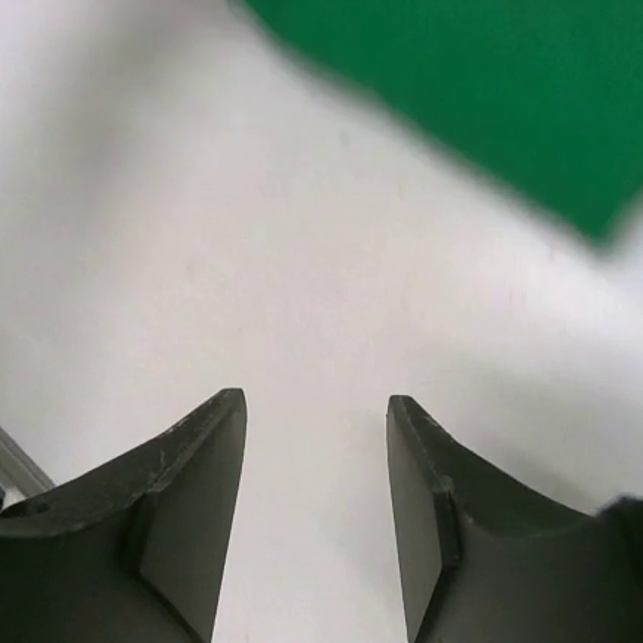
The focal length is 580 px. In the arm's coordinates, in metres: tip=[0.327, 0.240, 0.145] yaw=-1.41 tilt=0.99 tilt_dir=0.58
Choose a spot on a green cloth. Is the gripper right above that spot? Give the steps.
Green cloth: pixel (566, 85)
Spot straight below the gripper: (478, 378)
Gap right in the image: about 0.038 m
Gap up in the image: about 0.121 m
Image right, in the arm's axes = (cos(yaw), sin(yaw)) = (cos(-1.41), sin(-1.41)) = (0.160, -0.987)
Image up, in the arm's axes = (-sin(yaw), cos(yaw)) = (0.987, 0.160)
Move = gap right * image right + gap up * image up = 0.038 * (0.160, -0.987) + 0.121 * (0.987, 0.160) = (0.126, -0.018) m
New position = tip + move = (0.327, 0.240) + (0.126, -0.018) = (0.453, 0.222) m
Distance to move = sqrt(0.126^2 + (-0.018)^2) = 0.127 m
Lined up (within 0.02 m)? 0.127 >= 0.02, so no
